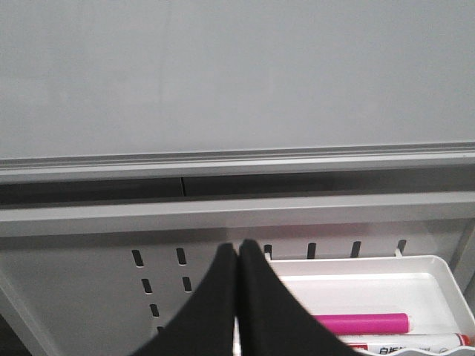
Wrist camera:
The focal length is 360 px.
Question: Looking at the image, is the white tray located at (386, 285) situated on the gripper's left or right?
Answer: Right.

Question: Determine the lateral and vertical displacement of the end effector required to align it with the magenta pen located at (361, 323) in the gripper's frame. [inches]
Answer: Right: 3.9 in, then down: 6.0 in.

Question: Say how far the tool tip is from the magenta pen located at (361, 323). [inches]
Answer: 8.9 in.

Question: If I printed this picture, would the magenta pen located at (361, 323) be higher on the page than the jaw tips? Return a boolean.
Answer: False.

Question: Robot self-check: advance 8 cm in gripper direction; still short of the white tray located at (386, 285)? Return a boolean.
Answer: True

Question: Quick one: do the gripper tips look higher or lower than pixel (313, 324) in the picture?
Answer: Higher.

